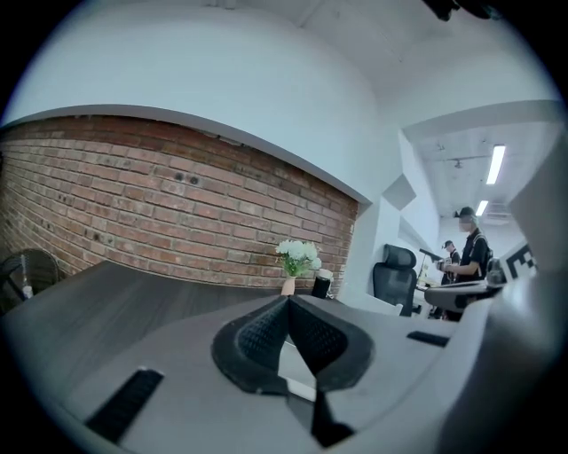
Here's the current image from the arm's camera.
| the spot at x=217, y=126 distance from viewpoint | 430 millimeters |
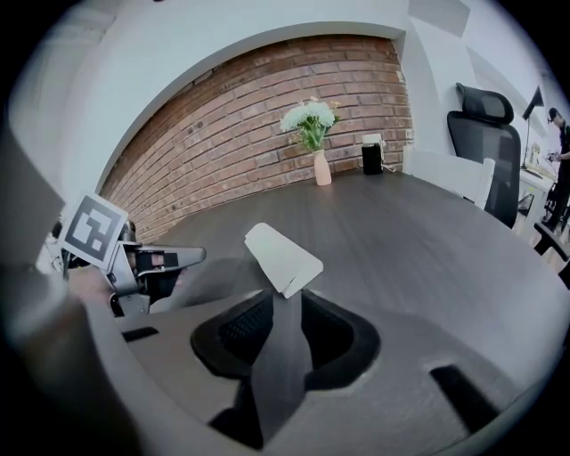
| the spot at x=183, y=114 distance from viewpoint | 490 millimeters |
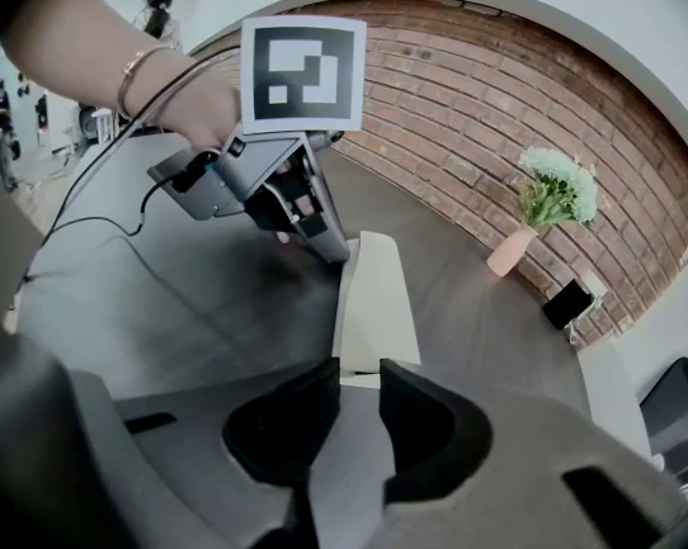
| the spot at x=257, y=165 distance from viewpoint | 111 millimeters |
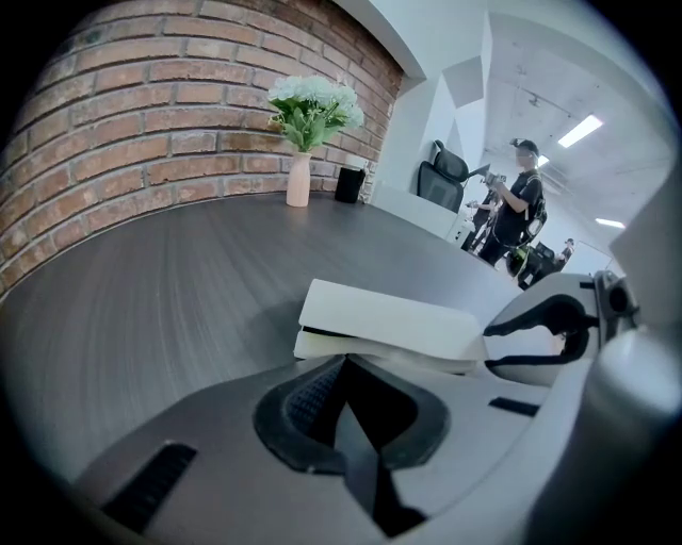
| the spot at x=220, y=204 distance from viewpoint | 308 millimeters |
